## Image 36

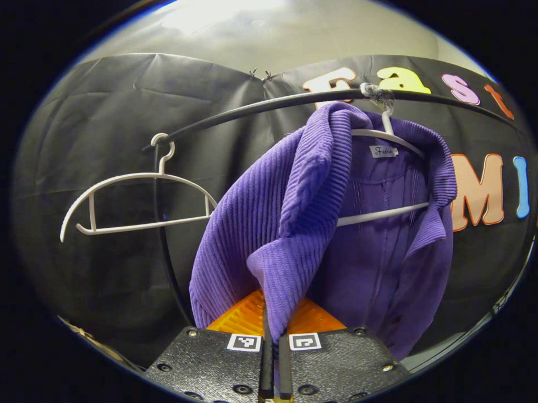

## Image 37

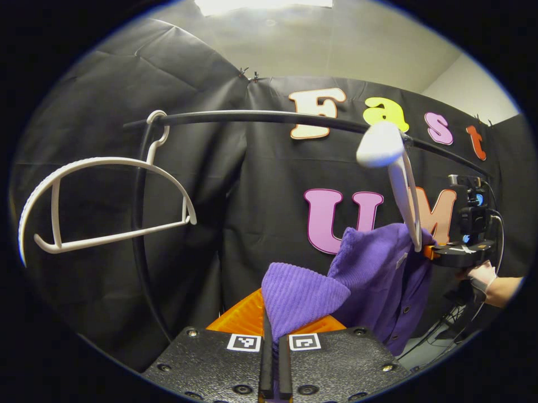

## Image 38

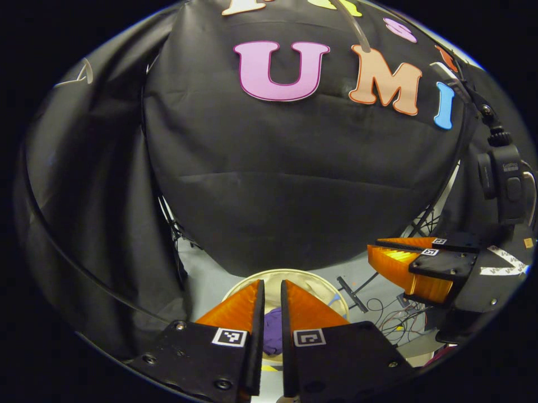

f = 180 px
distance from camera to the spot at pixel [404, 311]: 67 cm
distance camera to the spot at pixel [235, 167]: 46 cm
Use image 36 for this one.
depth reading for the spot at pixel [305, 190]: 9 cm
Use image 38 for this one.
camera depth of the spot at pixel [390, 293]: 81 cm
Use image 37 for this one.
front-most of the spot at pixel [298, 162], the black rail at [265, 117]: the black rail at [265, 117]
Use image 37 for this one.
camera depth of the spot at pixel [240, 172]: 73 cm
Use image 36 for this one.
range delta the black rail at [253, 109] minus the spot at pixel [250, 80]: -57 cm
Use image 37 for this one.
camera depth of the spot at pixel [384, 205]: 57 cm
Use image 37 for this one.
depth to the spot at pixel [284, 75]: 79 cm
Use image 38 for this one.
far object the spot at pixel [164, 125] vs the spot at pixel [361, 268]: the spot at pixel [361, 268]
